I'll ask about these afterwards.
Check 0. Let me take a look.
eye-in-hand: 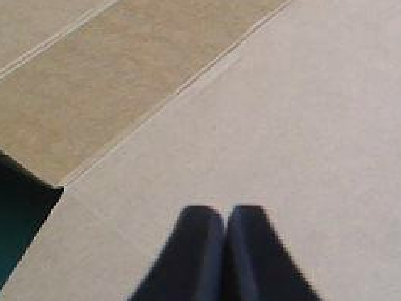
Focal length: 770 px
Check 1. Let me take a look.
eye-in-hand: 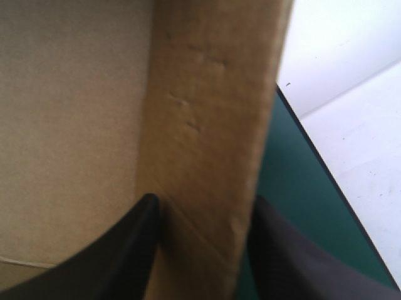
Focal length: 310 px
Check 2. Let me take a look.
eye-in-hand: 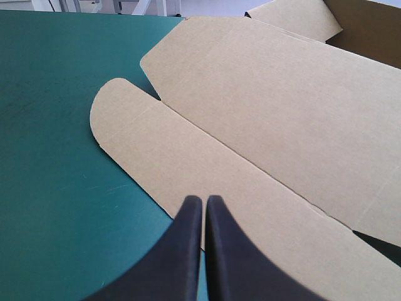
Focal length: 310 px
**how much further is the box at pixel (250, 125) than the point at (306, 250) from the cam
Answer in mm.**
89

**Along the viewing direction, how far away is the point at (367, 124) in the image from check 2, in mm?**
315

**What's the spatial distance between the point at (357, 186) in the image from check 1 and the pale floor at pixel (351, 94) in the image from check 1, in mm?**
64

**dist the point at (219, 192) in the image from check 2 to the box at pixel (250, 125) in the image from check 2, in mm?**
89

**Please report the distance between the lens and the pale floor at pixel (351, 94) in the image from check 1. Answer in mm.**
206

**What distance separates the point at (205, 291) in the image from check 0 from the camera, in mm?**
95

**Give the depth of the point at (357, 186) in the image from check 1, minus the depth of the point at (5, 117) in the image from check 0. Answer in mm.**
-152

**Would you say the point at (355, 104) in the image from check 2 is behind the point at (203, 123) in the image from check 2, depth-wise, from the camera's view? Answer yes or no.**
No

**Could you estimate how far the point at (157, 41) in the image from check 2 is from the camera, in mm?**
625

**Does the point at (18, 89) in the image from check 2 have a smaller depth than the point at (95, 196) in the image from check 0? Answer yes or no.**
No

